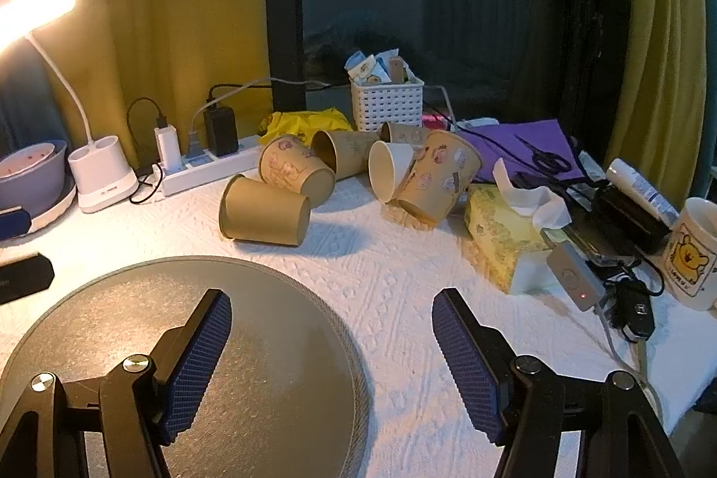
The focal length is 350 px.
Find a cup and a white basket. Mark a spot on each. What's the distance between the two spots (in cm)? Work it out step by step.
Cup: pixel (289, 167), depth ≈ 40.1 cm
White basket: pixel (392, 102), depth ≈ 48.1 cm
Gap across the image ≈ 16.7 cm
Depth gap = 48.1 − 40.1 = 8.0 cm
Distance = √(gap across the image² + depth gap²) = √(16.7² + 8.0²) = 18.5 cm
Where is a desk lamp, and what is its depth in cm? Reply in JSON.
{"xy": [101, 172], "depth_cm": 45.2}
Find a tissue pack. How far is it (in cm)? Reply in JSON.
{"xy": [513, 249], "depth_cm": 26.0}
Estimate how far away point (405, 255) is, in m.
0.333
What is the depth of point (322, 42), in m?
0.581
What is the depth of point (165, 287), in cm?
29.9
